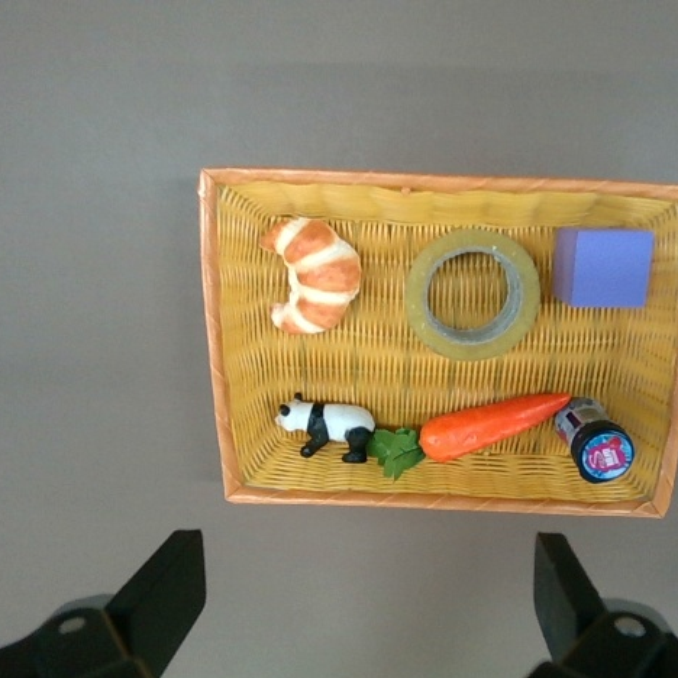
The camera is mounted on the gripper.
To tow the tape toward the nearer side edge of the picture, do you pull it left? no
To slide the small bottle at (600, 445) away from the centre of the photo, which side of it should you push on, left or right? left
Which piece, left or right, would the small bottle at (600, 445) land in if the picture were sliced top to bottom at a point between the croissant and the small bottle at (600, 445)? right
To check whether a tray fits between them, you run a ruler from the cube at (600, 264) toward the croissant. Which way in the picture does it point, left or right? left
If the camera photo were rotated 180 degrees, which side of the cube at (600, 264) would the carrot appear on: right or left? right
